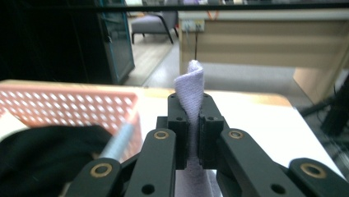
depth gap the basket near (66, 106) vs pixel (184, 122) = 19 centimetres
distance pixel (306, 131) to the basket near (66, 106) = 38 centimetres
Distance (pixel (184, 122), pixel (111, 43)) = 158 centimetres
proximity winner pixel (306, 131) vs pixel (111, 43) = pixel (306, 131)
